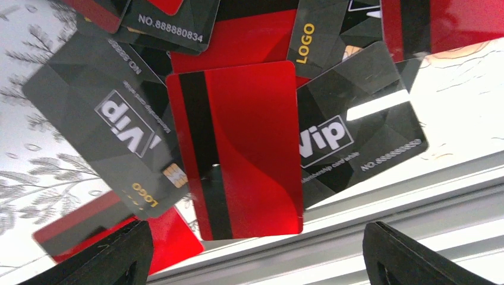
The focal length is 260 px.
> the glossy red card at (235, 102) how wide
Use centimetres.
approx. 5.4 centimeters
> Give the 3D distance separating the glossy red card at (235, 102) and the black Vip card at (97, 91). Use centimetres.
approx. 6.3 centimeters
> Give me the range from the camera to the glossy red card at (235, 102). Use centimetres.
approx. 11.2 centimeters
> Along the viewing direction, how far away is the black Vip card at (97, 91), in centimetres?
approx. 11.5 centimeters
